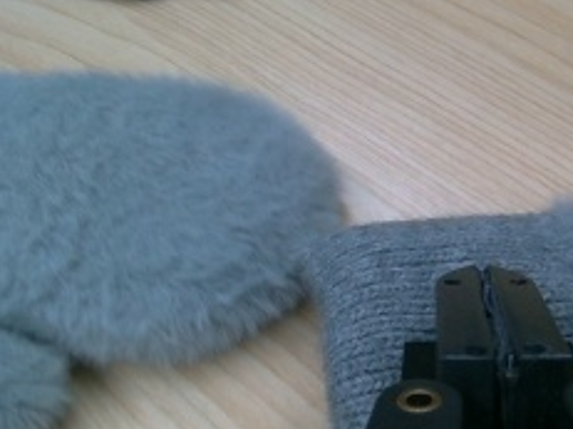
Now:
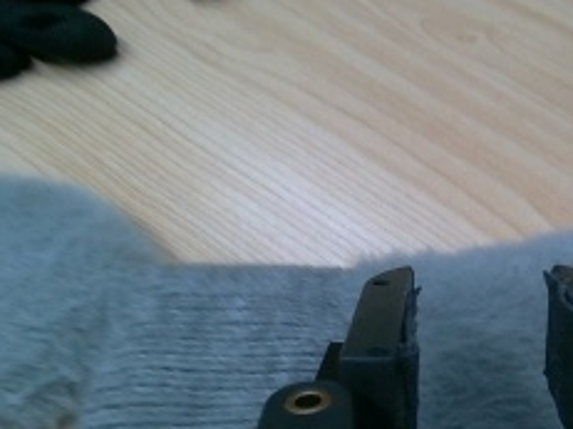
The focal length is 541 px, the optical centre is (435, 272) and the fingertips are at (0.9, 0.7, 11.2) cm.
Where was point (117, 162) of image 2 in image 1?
[271, 72]
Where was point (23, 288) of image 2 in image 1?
[228, 190]
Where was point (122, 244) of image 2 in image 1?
[311, 151]
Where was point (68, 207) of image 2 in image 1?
[257, 111]
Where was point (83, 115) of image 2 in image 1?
[231, 27]
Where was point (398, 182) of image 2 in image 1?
[558, 92]
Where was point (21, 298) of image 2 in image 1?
[226, 199]
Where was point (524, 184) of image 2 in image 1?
out of view
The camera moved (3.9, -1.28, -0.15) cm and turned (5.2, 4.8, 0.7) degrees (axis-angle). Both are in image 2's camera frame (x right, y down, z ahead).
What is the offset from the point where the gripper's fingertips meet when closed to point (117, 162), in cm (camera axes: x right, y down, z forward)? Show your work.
Same point in image 1: (271, 72)
Lens distortion: small
Corrected for the turn = (271, 72) rotated by (-5.2, -4.8, -0.7) degrees = (224, 123)
Shift in x = 224 − 117 = 107 px
Pixels from centre = 224 − 435 = -211 px
Depth = (focal length × move right − pixels from centre × move ahead) ÷ shift = (541 × 3.9 − (-211) × (-0.15)) ÷ 107 = (2109.9 − 31.65) ÷ 107 = 2078.25 ÷ 107 = 19.4 cm
Right of the camera = (x − centre x) × depth ÷ focal length = (117 − 435) × 19.4 ÷ 541 = -11.4 cm
Down from the camera = (y − centre y) × depth ÷ focal length = (162 − 272) × 19.4 ÷ 541 = -3.9 cm
From the fingertips = (right, down, depth) − fingertips = (-11.4, -3.9, 19.4) − (0.9, 0.7, 11.2) = (-12.3, -4.6, 8.2) cm
Would closing now pinch that exact spot? no
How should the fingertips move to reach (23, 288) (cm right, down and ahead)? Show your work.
Same point in image 1: (228, 190)
Lens distortion: small
Corrected for the turn = (228, 190) rotated by (-5.2, -4.8, -0.7) degrees = (176, 241)
Shift in x = 176 − 23 = 153 px
Pixels from centre = 176 − 435 = -259 px
Depth = (focal length × move right − pixels from centre × move ahead) ÷ shift = (541 × 3.9 − (-259) × (-0.15)) ÷ 153 = (2109.9 − 38.85) ÷ 153 = 2071.05 ÷ 153 = 13.5 cm
Right of the camera = (x − centre x) × depth ÷ focal length = (23 − 435) × 13.5 ÷ 541 = -10.3 cm
Down from the camera = (y − centre y) × depth ÷ focal length = (288 − 272) × 13.5 ÷ 541 = 0.4 cm
From the fingertips = (right, down, depth) − fingertips = (-10.3, 0.4, 13.5) − (0.9, 0.7, 11.2) = (-11.2, -0.3, 2.3) cm
Would closing now pinch that exact spot? no
